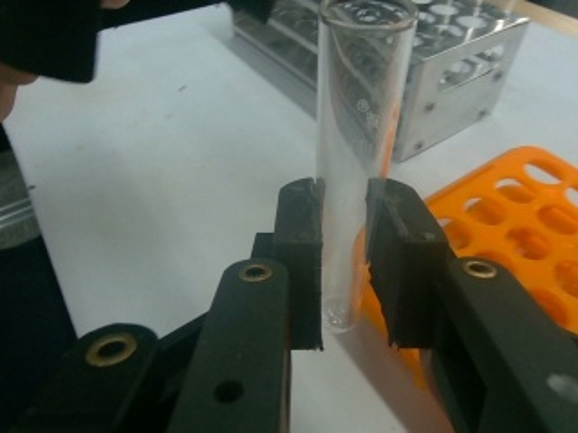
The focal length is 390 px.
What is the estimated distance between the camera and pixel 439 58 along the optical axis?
0.712ft

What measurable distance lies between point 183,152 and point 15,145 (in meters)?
0.125

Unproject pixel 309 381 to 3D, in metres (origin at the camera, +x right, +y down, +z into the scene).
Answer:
(0.009, 0.073, 0.174)

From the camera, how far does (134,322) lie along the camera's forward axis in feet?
0.650

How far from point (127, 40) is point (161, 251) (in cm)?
27.0

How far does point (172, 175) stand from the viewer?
0.874 feet

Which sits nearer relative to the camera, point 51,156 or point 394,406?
point 394,406

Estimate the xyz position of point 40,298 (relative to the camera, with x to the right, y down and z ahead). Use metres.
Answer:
(-0.155, 0.052, 0.255)

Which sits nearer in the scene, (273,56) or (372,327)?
(372,327)

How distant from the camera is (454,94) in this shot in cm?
25.0

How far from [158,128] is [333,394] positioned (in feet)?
0.742

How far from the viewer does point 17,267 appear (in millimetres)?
275

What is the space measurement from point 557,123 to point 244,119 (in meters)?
0.241

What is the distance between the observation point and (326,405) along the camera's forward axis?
0.167 m

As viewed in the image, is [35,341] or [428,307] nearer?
[428,307]

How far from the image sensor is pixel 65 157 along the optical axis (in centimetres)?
28.3

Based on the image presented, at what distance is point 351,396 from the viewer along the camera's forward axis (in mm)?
168

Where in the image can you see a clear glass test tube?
(353, 136)
